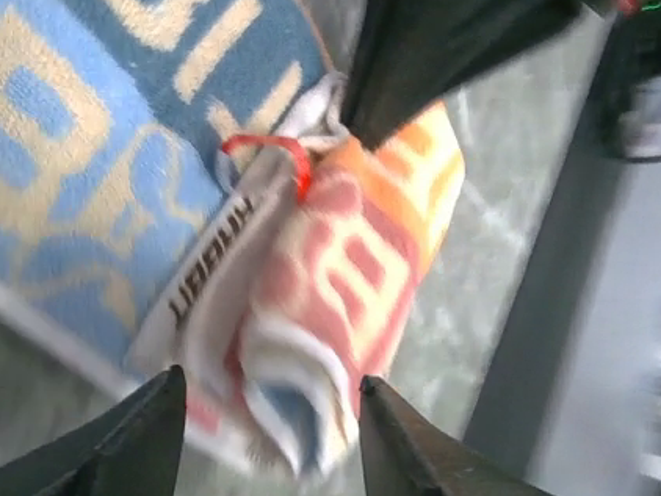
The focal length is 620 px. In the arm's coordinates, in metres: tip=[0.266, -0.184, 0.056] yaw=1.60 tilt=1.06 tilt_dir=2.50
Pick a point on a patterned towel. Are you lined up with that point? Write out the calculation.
Patterned towel: pixel (21, 100)
Where the gripper would land if it went straight down: (167, 363)
Offset right in the image ≈ -0.037 m
Offset up in the image ≈ 0.068 m
Image right, in the arm's axes = (cos(yaw), sin(yaw)) = (cos(1.60), sin(1.60)) = (-0.029, 1.000)
Image up, in the arm's axes = (-sin(yaw), cos(yaw)) = (-1.000, -0.029)
Move = offset right × image right + offset up × image up = -0.037 × (-0.029, 1.000) + 0.068 × (-1.000, -0.029) = (-0.067, -0.039) m
Target = tip + move = (0.266, -0.184) + (-0.067, -0.039) = (0.199, -0.223) m
Distance to move = √((-0.067)² + (-0.039)²) = 0.078 m
Lined up (within 0.02 m)? 0.078 ≥ 0.02, so no
